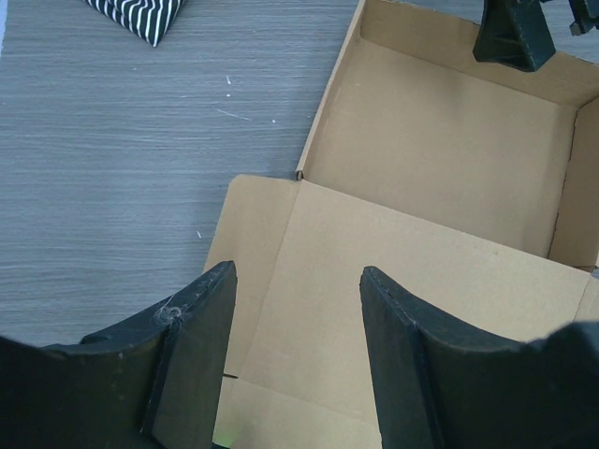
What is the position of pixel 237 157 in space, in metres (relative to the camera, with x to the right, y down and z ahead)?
(-0.063, -0.069, 0.370)

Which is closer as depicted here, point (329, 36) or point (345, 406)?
point (345, 406)

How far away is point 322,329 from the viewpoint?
0.984ft

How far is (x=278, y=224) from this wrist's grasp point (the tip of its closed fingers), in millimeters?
151

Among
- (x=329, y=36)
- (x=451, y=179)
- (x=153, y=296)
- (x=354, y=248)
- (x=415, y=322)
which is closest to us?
(x=415, y=322)

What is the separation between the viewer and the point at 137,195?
14.26 inches

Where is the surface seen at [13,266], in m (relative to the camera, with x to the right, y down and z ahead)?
(-0.276, 0.038, 0.349)

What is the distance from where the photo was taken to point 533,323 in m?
0.294

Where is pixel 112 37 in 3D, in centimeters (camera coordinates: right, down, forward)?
(-20.2, -20.3, 39.0)

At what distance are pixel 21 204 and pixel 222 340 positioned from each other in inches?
13.60

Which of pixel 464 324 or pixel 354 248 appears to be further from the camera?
pixel 354 248

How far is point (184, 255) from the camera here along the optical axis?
353 mm

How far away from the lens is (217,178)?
14.42 inches

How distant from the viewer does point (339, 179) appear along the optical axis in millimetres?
367

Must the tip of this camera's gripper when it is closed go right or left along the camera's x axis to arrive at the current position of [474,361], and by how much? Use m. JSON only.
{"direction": "right", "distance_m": 0.027}

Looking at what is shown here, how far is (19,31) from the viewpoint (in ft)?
1.278

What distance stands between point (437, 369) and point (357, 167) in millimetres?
317

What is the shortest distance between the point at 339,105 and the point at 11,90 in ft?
1.124

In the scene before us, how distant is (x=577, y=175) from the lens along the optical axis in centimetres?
35.7

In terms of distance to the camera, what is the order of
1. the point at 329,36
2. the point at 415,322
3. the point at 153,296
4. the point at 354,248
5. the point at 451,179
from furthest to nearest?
1. the point at 329,36
2. the point at 451,179
3. the point at 153,296
4. the point at 354,248
5. the point at 415,322

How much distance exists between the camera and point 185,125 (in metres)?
0.375

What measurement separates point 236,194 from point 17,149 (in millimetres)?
250

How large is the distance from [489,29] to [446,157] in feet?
0.399

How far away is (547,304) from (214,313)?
0.292m

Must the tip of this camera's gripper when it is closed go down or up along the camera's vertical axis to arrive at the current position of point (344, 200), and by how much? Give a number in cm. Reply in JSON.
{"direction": "up", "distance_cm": 3.8}

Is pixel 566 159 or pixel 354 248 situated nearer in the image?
pixel 354 248

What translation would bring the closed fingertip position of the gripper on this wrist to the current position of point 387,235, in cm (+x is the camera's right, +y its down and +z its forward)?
(7.3, -1.0, 14.8)
